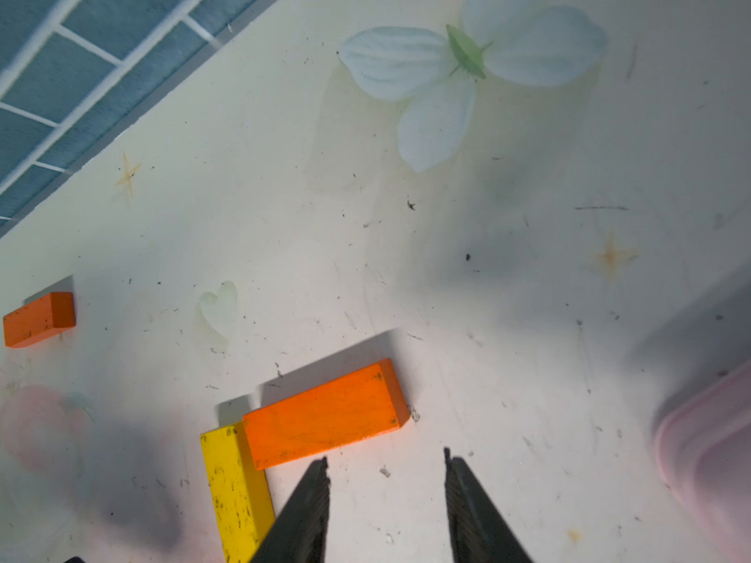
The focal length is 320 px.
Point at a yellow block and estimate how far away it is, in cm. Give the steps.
Location: (239, 485)
Opposite edges: (212, 499), (267, 487)
Apparent span = sqrt((267 - 212)^2 + (499 - 487)^2) = 56 px
Actual span ≈ 3.3 cm
Distance = focal length * actual span / apparent span = 320 * 3.3 / 56 = 18.9 cm
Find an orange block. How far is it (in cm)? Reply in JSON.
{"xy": [351, 409], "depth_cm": 14.7}
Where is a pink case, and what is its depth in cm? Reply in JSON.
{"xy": [739, 444], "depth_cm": 8.6}
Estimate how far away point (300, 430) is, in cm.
15.9
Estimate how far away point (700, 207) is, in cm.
10.9
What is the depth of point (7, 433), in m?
0.336
